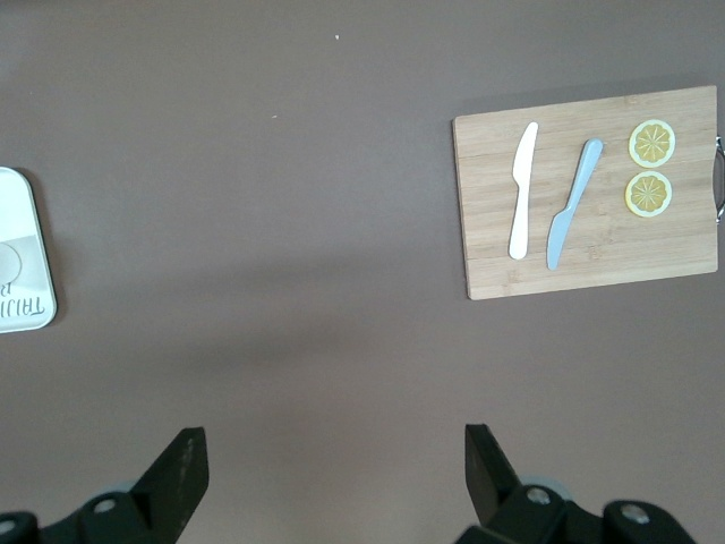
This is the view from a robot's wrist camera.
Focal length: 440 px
Work out how far the point at (x=78, y=172) is from the camera's viewpoint.
[1] 58 cm [2] 124 cm [3] 267 cm
1
What depth would a depth sensor at the camera report for the point at (x=295, y=220)?
[1] 19 cm [2] 58 cm [3] 34 cm
2
Where along the depth axis is the point at (x=486, y=230), counting from the camera?
[1] 111 cm [2] 217 cm [3] 57 cm
3
